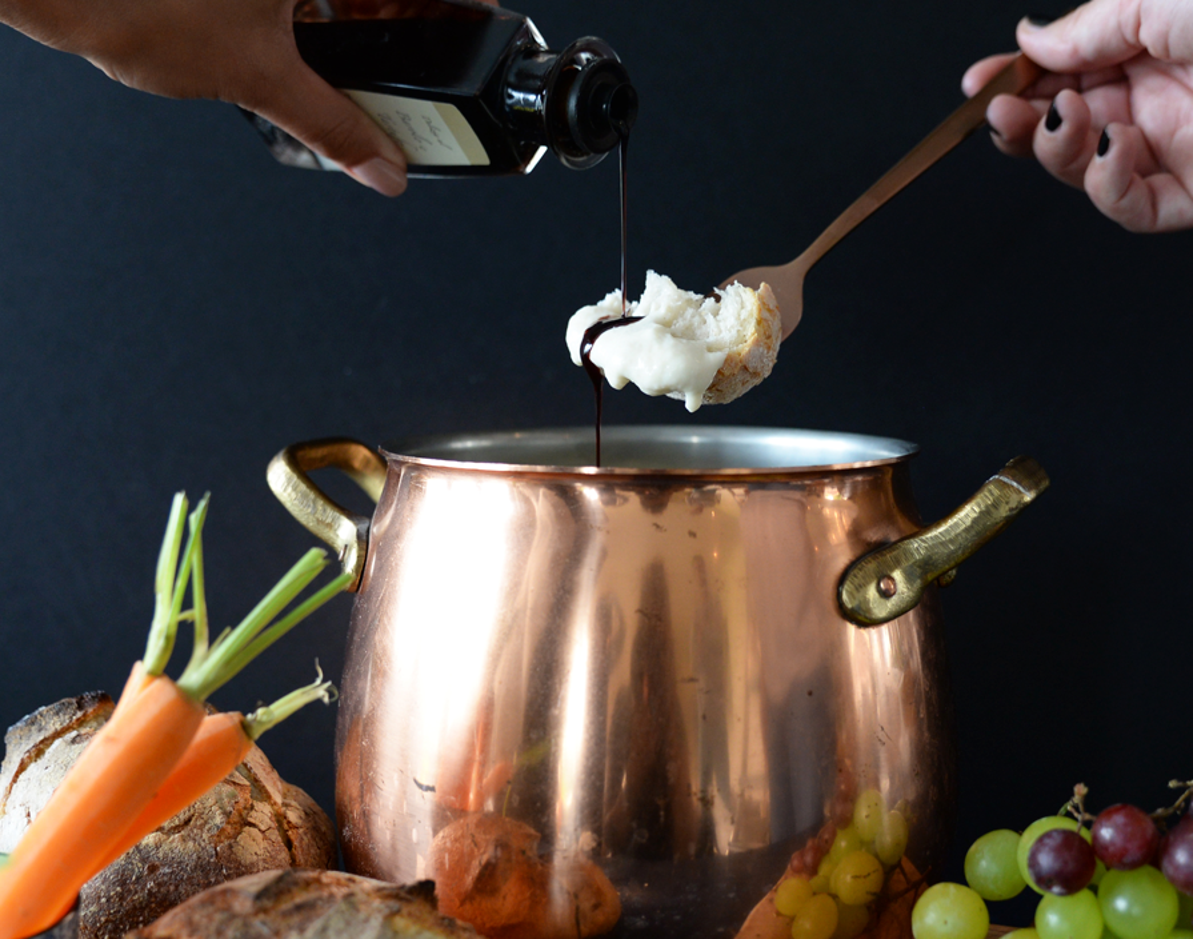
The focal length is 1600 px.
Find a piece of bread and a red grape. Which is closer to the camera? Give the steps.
Piece of bread: pixel (685, 340), depth ≈ 50.7 cm
Red grape: pixel (1061, 862), depth ≈ 45.4 cm
Comparison: 45.4 < 50.7
Answer: red grape
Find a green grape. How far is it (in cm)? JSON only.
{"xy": [995, 866], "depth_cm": 49.8}
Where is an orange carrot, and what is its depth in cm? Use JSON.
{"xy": [209, 763], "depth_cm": 47.1}
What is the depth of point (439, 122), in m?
0.54
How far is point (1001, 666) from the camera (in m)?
0.66
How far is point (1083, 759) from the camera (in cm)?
66.0
